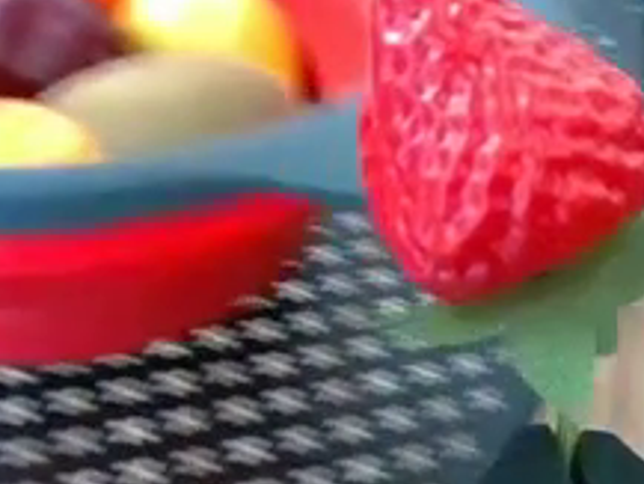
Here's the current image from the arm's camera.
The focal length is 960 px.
1. What's the length of the vector from the point at [138, 334] to the point at [209, 476]?
A. 33 millimetres
B. 59 millimetres
A. 33 millimetres
2. I want the one farther from the camera, the point at [621, 458] or the point at [75, 402].
A. the point at [621, 458]
B. the point at [75, 402]
B. the point at [75, 402]
3. Tell me if the point at [268, 280] is nearer to the camera than 500 millimetres.
A. Yes
B. No
A. Yes
4. Depth to the point at [209, 476], please.
A. 203 millimetres
B. 139 millimetres
A. 203 millimetres
